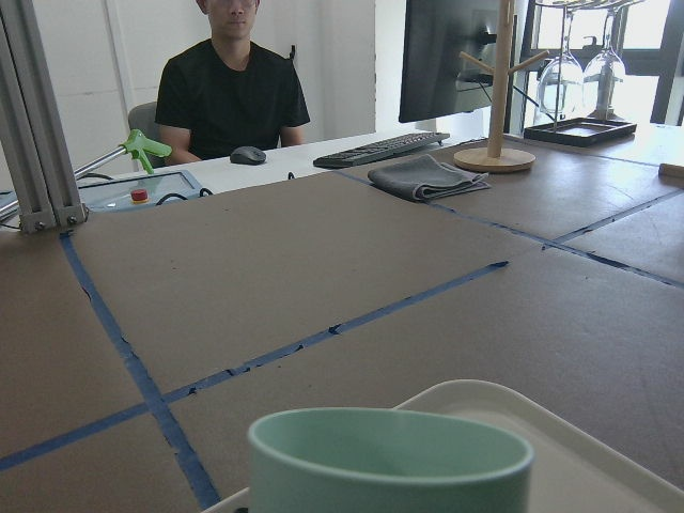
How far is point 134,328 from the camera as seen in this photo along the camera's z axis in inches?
14.80

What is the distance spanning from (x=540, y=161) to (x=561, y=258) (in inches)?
16.07

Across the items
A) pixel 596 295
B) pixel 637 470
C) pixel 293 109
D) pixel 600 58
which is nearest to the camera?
pixel 637 470

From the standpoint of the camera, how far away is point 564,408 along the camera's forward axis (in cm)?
28.1

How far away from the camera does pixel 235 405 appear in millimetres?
292

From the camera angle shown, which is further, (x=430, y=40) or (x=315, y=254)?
(x=430, y=40)

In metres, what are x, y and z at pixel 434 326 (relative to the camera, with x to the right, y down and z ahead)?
(0.068, 0.049, 0.367)

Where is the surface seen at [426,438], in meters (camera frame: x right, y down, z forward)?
(0.029, 0.061, 0.169)

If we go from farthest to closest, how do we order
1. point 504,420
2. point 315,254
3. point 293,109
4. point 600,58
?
point 293,109 > point 600,58 > point 315,254 > point 504,420

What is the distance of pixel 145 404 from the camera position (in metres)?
0.295

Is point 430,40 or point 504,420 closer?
point 504,420

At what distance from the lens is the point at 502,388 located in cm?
27.6

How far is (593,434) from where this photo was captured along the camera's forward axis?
0.860 ft

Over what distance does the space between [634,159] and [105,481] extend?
2.872 ft

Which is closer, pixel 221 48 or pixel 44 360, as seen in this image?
pixel 44 360

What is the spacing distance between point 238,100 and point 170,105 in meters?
0.220

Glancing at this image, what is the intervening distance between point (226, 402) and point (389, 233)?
11.77 inches

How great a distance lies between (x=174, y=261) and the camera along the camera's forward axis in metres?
0.491

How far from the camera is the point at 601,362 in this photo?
0.320 m

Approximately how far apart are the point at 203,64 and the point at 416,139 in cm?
74.2

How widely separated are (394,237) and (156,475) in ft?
1.136

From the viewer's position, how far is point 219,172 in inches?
49.87

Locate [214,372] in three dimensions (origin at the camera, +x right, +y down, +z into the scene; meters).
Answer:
(-0.083, 0.073, 0.323)
